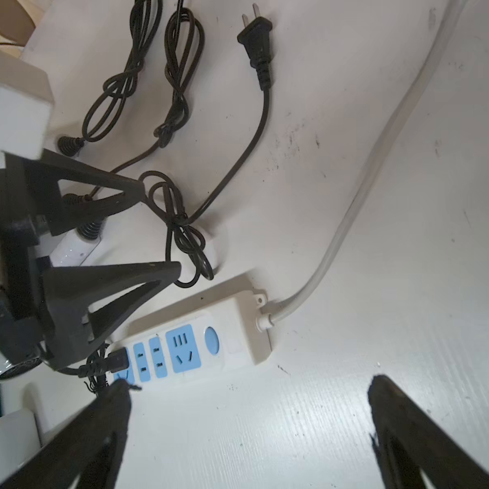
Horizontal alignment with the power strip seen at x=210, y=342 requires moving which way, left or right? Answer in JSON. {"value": "left"}
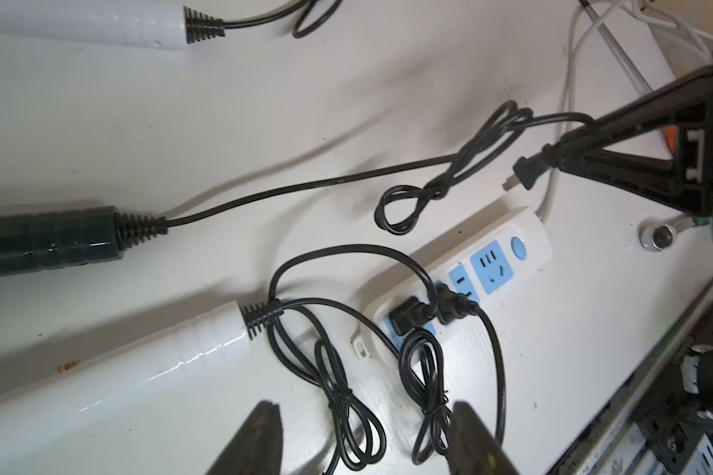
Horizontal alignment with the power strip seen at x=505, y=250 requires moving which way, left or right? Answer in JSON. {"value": "right"}
